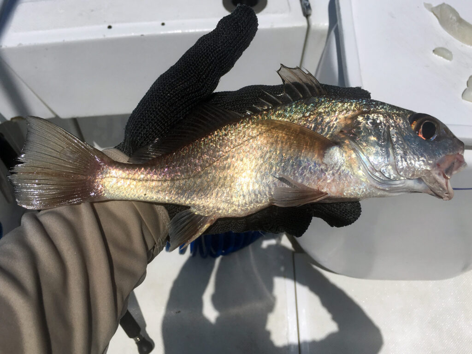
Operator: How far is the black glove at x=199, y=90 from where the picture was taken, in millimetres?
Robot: 311 mm
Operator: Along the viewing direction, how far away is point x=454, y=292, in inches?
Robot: 17.1 in
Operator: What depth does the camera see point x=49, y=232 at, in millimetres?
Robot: 275 mm
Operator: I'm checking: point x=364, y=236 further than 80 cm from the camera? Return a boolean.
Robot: false
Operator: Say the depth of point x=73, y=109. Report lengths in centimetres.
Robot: 42.7 cm
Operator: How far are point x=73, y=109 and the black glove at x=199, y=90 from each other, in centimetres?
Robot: 18.0 cm
